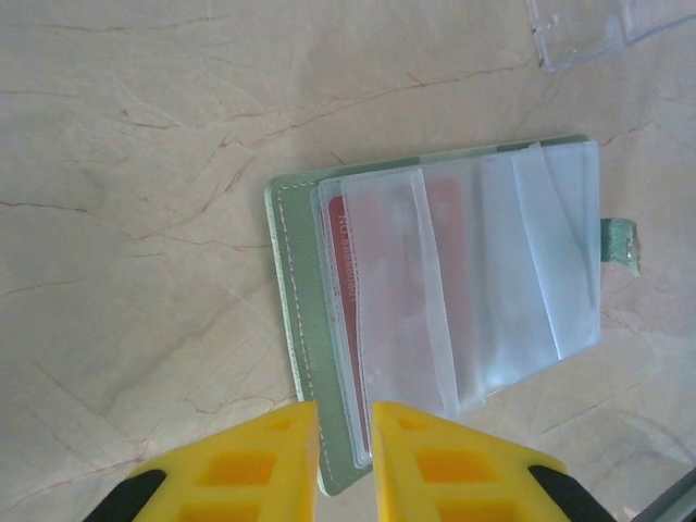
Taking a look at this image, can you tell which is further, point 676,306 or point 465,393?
point 676,306

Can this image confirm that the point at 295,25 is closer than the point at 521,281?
Yes

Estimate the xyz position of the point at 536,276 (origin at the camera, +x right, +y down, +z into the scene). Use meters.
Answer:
(0.083, 0.006, 0.180)

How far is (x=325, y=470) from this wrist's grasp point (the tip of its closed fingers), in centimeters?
5.7

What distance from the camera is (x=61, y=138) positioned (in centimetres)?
10.0

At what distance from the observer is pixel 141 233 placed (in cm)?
11.0

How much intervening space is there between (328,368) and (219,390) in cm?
3.4

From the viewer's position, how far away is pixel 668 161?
0.25m

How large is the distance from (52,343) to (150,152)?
53 millimetres

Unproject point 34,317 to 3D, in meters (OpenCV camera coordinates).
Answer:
(-0.073, 0.013, 0.100)

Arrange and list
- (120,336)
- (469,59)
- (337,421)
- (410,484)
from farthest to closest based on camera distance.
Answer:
1. (469,59)
2. (337,421)
3. (120,336)
4. (410,484)

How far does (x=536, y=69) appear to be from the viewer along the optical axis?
183mm

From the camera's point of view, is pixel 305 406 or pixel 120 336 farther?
pixel 120 336

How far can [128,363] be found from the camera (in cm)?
11.2

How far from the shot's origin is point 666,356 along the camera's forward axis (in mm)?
276

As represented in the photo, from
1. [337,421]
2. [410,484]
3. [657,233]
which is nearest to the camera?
[410,484]

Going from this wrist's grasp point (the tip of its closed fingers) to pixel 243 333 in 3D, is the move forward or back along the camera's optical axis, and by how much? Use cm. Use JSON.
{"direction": "forward", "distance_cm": 3.4}

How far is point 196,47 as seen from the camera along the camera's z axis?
0.11 m

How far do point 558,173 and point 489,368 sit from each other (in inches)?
3.35

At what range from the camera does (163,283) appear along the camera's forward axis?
114 millimetres

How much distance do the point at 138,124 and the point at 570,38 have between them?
189 millimetres

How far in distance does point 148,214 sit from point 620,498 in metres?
0.31

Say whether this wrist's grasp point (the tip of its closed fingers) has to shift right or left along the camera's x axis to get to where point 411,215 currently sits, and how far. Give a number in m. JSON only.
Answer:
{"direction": "right", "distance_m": 0.022}

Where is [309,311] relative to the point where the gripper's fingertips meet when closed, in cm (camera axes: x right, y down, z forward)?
(-1.1, -2.0, 3.7)

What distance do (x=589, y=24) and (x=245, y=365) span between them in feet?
0.71

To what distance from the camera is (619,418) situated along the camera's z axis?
0.828 feet

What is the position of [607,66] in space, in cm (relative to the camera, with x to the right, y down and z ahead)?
(13.2, -9.7, 21.0)
